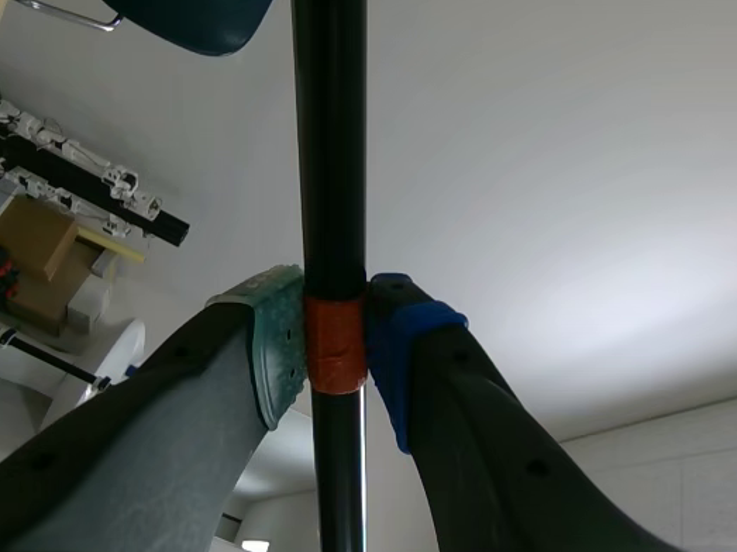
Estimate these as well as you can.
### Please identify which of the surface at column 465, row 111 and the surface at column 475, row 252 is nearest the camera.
surface at column 465, row 111

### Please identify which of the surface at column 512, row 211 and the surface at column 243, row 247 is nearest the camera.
surface at column 512, row 211

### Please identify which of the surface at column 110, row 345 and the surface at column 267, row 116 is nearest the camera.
surface at column 267, row 116

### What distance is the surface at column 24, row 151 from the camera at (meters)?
1.71

